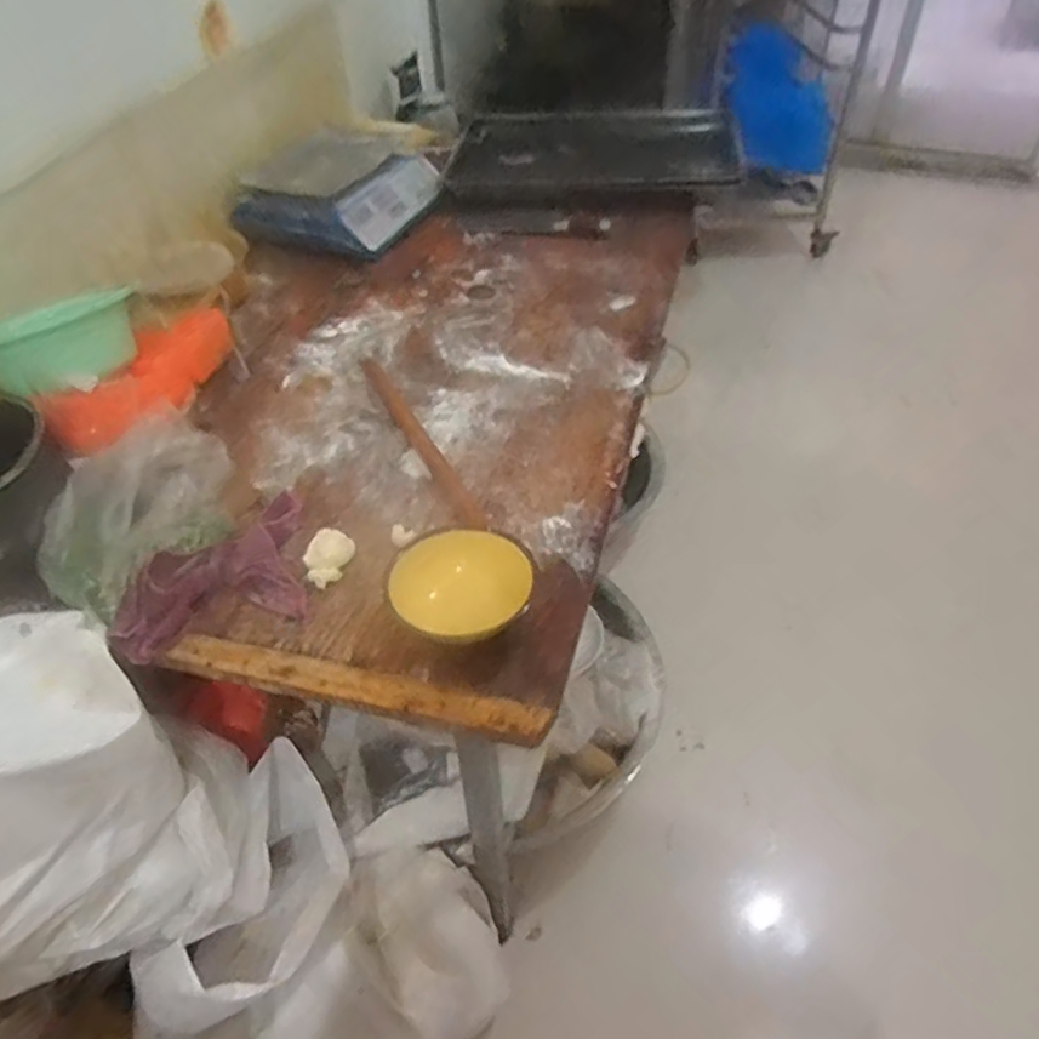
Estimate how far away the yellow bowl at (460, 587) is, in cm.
79.1
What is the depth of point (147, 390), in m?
0.869
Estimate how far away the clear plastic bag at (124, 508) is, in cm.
84.6
